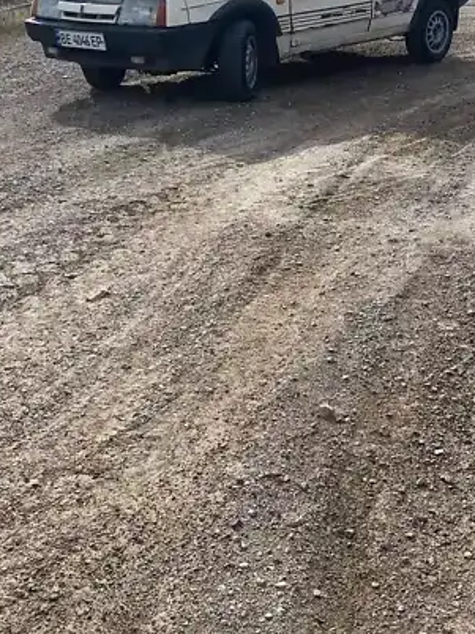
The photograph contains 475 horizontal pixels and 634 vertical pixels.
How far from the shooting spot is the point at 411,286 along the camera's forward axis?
4279mm

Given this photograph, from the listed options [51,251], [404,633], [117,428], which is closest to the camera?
[404,633]

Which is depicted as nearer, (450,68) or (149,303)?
(149,303)

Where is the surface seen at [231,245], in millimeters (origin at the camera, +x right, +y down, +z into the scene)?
(-30, -350, 4812)

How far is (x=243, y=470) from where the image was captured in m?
3.05

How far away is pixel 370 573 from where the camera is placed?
264 cm

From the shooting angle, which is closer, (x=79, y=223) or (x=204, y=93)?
(x=79, y=223)

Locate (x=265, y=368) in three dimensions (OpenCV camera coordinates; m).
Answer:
(0.10, 0.18, 3.64)

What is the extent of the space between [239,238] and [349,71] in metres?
5.06

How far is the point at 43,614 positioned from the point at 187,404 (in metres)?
1.01

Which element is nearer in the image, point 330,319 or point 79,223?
point 330,319

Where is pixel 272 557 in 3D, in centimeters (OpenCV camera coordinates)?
(9, 64, 270)

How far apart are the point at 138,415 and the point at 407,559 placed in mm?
1077

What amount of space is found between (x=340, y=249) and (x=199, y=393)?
4.94ft

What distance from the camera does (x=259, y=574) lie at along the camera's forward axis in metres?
2.65

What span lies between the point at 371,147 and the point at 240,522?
4228mm

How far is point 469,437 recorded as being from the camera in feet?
10.4

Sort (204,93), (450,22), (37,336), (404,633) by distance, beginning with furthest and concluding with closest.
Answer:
(450,22) > (204,93) > (37,336) > (404,633)

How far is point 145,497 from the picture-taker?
116 inches

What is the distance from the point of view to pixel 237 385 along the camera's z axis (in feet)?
11.6

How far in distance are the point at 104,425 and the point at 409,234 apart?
7.17ft

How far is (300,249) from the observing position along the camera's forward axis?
4738 millimetres

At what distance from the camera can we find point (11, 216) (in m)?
5.30
